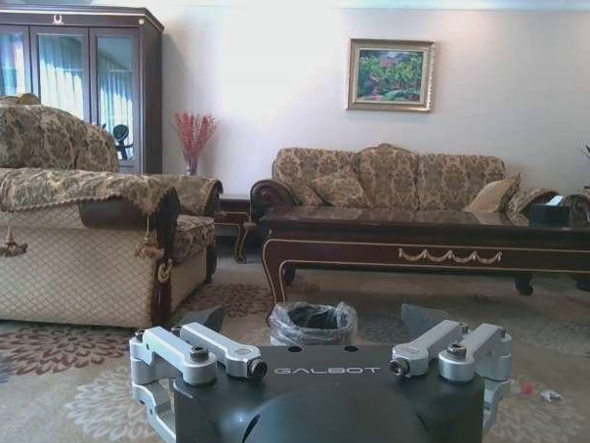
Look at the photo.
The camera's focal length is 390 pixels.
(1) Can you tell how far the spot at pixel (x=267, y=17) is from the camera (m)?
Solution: About 3.626 m.
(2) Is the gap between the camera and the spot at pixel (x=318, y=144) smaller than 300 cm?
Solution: No.
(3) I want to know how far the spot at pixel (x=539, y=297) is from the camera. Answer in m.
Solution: About 2.356 m.
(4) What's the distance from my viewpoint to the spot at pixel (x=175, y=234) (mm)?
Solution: About 1726 mm.
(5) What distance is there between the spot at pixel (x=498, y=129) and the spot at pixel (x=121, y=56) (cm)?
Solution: About 350.5 cm.
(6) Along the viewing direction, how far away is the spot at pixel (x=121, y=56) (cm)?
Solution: About 333.5 cm.
